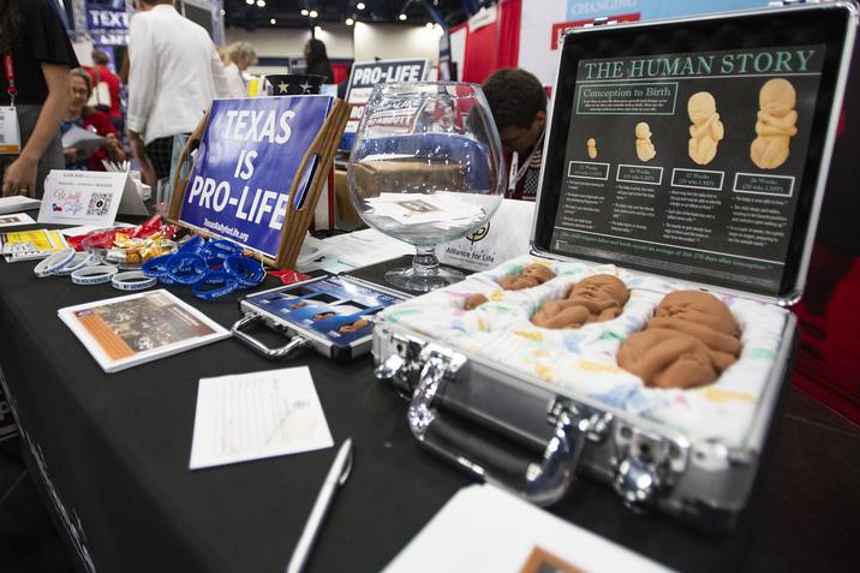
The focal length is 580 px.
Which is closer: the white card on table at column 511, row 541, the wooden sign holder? The white card on table
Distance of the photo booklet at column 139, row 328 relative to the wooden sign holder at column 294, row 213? Around 10.9 inches
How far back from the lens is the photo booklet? Around 25.5 inches
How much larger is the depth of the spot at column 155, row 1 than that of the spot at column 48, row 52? Around 23.5 inches
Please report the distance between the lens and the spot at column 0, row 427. Around 52.7 inches
